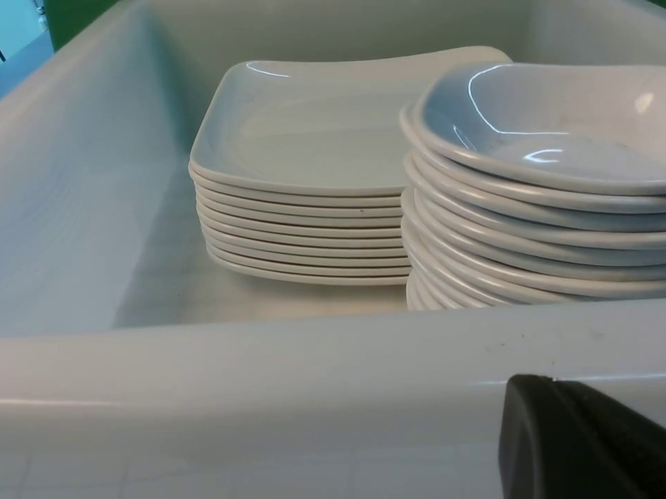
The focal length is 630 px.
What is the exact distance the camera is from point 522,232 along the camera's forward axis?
203mm

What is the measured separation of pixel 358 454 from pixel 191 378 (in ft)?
0.136

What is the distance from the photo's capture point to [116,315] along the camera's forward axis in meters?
0.394

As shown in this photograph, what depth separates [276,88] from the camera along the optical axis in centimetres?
51.6

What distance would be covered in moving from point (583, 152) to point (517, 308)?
0.134 metres

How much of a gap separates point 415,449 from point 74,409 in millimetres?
76

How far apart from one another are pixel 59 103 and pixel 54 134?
0.091 ft

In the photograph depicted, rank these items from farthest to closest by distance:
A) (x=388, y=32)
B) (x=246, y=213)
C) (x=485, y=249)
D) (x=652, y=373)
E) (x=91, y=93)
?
(x=388, y=32) > (x=91, y=93) > (x=246, y=213) > (x=485, y=249) > (x=652, y=373)

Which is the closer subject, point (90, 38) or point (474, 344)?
point (474, 344)

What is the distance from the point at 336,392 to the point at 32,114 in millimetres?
288

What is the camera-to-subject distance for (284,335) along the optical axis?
0.148m

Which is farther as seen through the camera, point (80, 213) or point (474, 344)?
point (80, 213)

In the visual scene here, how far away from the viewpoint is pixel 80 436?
0.450 feet

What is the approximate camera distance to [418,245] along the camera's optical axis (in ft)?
0.776

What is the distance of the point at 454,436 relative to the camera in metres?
0.142

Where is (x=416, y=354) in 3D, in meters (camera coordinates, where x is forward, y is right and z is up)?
(0.144, 0.019, -0.024)

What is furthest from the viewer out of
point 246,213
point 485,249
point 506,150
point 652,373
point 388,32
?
point 388,32

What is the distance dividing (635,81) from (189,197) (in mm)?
359

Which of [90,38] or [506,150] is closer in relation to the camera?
[506,150]

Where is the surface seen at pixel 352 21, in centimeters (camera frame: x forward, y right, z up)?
(57.6, 1.8, 20.8)

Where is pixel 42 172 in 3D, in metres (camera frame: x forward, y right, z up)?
(0.339, -0.158, 0.042)

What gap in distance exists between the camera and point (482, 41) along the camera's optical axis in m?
0.590

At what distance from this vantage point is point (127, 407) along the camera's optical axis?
0.437 ft
